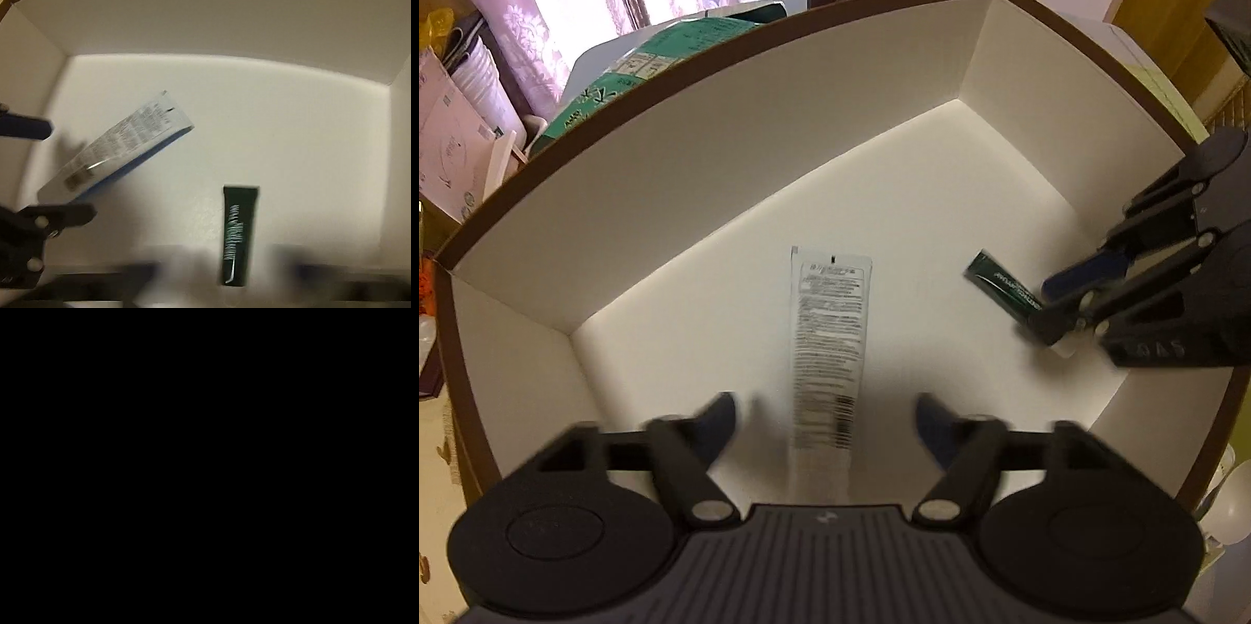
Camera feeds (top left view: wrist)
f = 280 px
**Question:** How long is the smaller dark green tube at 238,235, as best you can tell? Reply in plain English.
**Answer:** My estimate is 7.1 centimeters.

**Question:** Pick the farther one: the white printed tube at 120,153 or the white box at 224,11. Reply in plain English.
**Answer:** I'd go with the white printed tube.

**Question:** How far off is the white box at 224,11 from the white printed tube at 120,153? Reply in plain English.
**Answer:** Approximately 13.3 centimeters.

